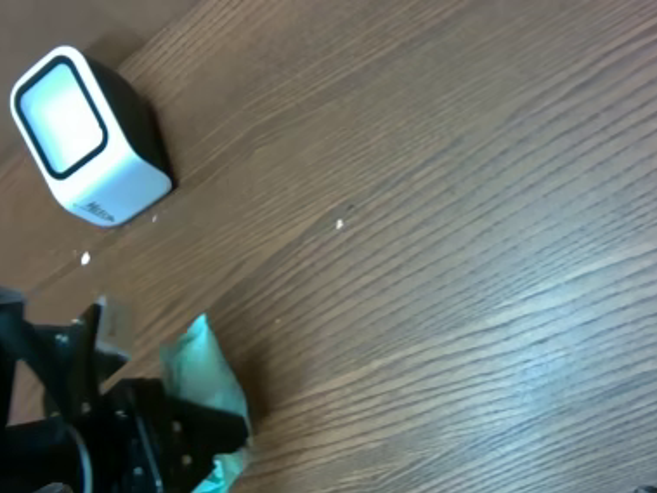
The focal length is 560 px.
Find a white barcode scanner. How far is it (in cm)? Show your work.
Pixel: (85, 120)
Opposite edges: (36, 163), (149, 104)
Apparent size = √((149 − 36)² + (163 − 104)²) = 127 px
Real size ≈ 11.0 cm
Depth = focal length × real size / apparent size = 560 × 11.0 / 127 = 48.5 cm
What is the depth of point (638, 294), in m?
0.330
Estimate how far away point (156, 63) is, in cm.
52.8
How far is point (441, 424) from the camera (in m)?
0.371
